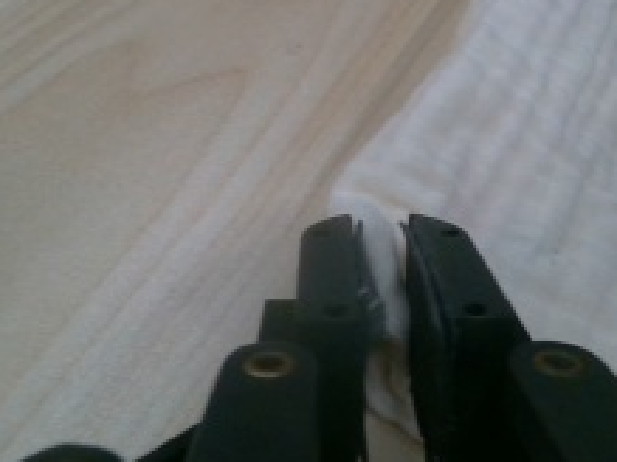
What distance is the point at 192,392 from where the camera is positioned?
102mm

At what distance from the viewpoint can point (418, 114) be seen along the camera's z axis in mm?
134

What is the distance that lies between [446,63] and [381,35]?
0.055 ft

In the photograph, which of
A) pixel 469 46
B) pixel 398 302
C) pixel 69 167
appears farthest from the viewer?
pixel 469 46

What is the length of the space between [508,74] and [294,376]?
0.104 metres

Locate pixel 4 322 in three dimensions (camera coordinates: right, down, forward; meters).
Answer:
(-0.050, 0.015, 0.101)

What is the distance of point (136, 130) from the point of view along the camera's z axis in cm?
12.1

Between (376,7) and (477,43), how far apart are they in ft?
0.086

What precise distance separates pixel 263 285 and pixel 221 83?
4.6 cm

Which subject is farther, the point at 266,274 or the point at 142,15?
the point at 142,15

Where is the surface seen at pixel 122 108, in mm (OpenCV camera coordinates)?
(-37, -24, 122)

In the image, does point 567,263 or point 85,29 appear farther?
point 85,29

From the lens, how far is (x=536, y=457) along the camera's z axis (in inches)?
2.35

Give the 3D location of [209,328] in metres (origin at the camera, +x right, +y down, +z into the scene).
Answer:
(-0.017, 0.017, 0.107)

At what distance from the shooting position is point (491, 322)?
0.073 metres

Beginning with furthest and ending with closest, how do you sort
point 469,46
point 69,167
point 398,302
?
1. point 469,46
2. point 69,167
3. point 398,302

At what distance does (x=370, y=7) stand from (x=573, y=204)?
6.9 centimetres

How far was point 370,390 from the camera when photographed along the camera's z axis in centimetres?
9.0

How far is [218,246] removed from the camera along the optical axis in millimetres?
114

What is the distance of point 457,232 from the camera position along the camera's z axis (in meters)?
0.093

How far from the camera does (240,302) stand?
0.361 ft

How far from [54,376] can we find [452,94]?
9.9cm

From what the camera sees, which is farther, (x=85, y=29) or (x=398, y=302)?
(x=85, y=29)
